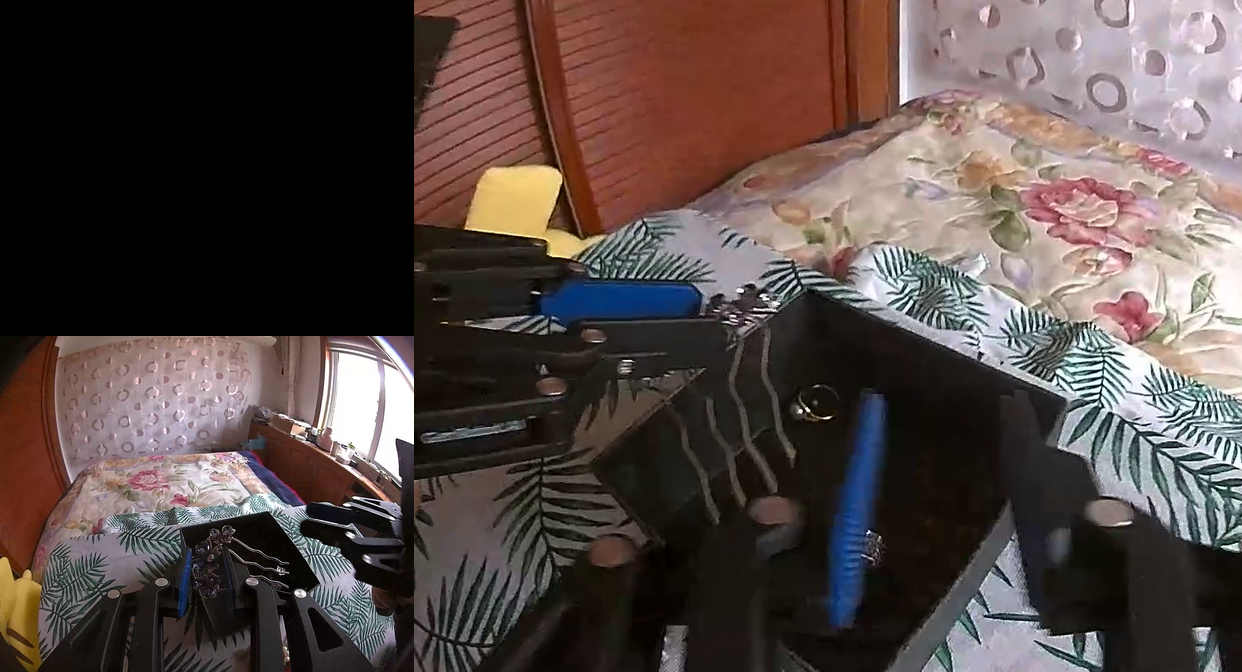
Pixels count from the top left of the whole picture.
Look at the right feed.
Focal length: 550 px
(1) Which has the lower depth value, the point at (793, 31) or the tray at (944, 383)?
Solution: I'd say the tray at (944, 383).
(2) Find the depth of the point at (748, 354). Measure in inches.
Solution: 9.3 in from the camera.
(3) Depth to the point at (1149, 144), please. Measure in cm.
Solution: 159.3 cm, roughly.
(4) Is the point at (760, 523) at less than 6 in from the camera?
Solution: yes
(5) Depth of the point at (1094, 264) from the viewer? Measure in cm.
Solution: I'd say 76.9 cm.
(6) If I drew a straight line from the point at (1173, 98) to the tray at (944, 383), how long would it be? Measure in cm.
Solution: Best guess: 183.2 cm.
